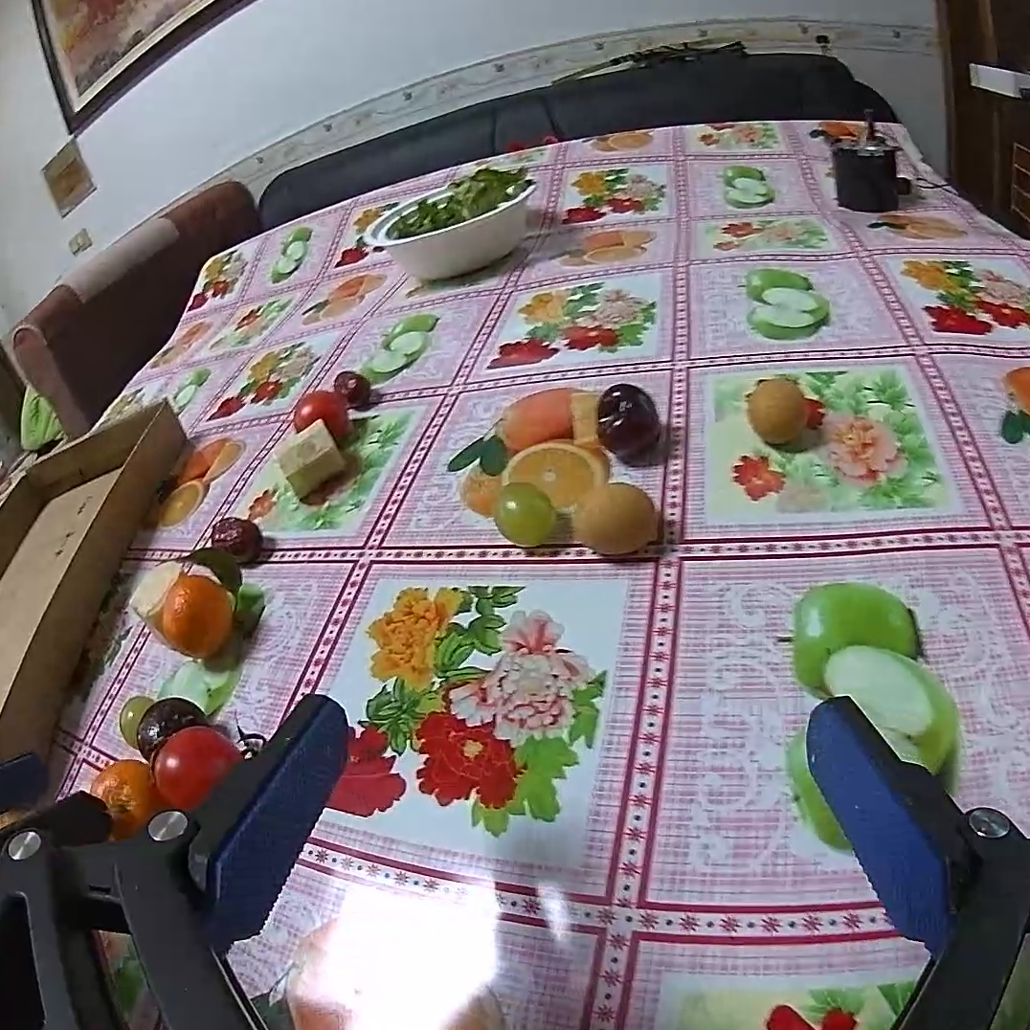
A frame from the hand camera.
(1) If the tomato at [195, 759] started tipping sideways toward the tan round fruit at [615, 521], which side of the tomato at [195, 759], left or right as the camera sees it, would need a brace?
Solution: Right
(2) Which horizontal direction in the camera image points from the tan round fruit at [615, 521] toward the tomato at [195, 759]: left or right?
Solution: Left
